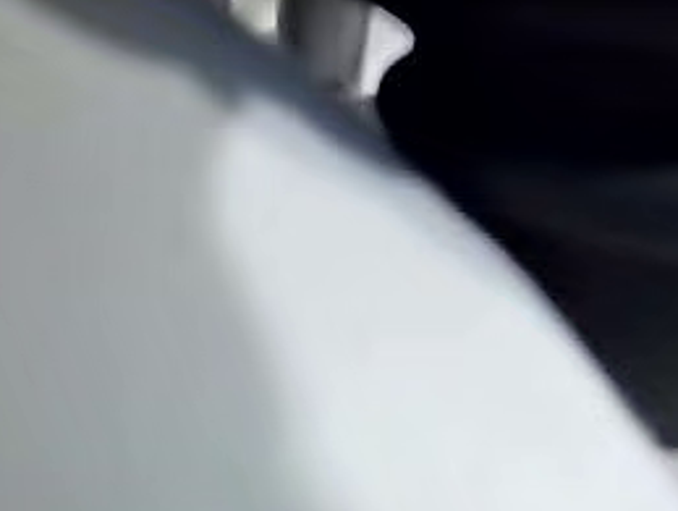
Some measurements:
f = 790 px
The distance from the camera to the spot at [522, 499] is 101 millimeters.
From where the picture was taken, the spot at [496, 344] is about 105 millimeters away.
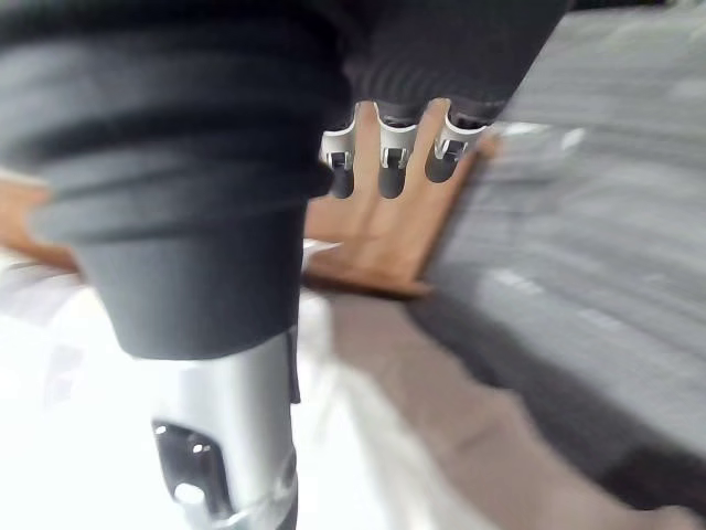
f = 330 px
The distance from the camera to the spot at [409, 72] is 70 millimeters.
From where the picture was taken, the spot at [193, 103] is about 42 millimeters away.
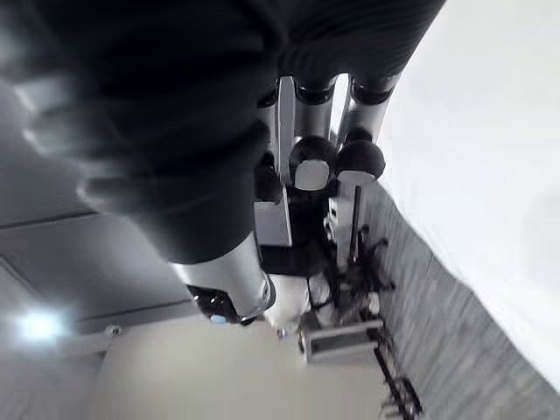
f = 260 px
The distance from the camera to the spot at [483, 373] is 1089 millimeters.
From where the picture was taken, the spot at [361, 45] is about 72 millimeters away.
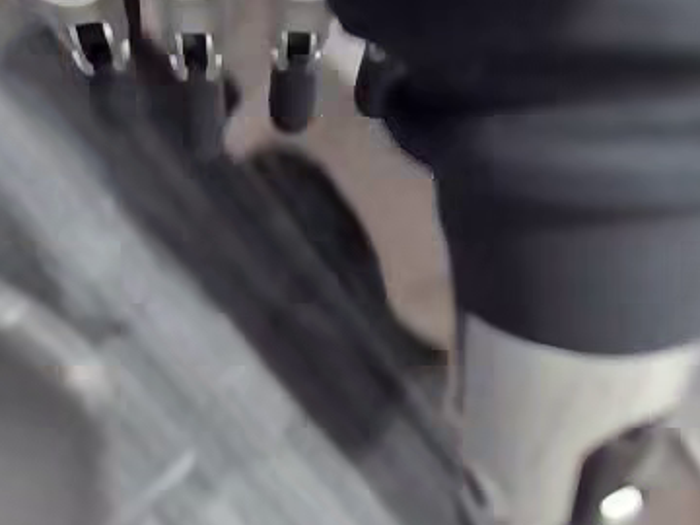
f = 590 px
The distance from the camera to the spot at [667, 129] is 58 millimeters.
From where the picture was taken, the spot at [574, 306] is about 68 millimeters away.
